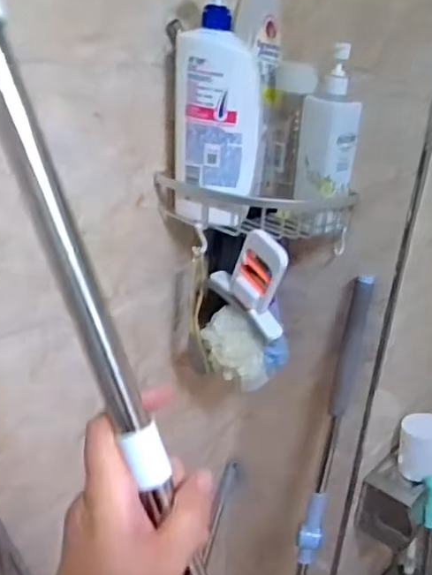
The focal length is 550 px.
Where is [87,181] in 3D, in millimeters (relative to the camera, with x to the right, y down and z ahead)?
(-147, -122, 694)

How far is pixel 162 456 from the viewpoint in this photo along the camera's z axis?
0.303m

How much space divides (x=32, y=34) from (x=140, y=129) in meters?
0.155

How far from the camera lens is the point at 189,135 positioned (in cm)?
69.6

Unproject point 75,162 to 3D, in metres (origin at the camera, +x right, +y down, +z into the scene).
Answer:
(-0.155, -0.140, 0.674)

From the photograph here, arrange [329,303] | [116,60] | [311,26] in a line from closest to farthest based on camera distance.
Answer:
[116,60]
[311,26]
[329,303]

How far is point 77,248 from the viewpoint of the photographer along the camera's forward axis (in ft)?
0.950

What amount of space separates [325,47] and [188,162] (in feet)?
0.781

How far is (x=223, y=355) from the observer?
779 millimetres

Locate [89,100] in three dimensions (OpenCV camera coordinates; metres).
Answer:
(-0.135, -0.205, 0.660)

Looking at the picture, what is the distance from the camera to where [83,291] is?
29.0 cm

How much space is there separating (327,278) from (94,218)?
0.341 metres

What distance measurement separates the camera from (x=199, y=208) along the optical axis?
0.728 m

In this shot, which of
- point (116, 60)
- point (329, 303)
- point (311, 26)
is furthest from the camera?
point (329, 303)

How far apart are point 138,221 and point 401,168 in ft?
1.158

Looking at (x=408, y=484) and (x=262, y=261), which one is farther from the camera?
(x=408, y=484)

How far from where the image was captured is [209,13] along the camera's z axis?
657 millimetres

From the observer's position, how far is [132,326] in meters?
0.812

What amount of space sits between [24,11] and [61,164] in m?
0.149

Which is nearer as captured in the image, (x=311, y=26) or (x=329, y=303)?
(x=311, y=26)

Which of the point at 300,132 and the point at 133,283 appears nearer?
the point at 300,132

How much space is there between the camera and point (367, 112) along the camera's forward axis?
2.345 ft

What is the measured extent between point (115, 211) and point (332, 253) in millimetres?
308
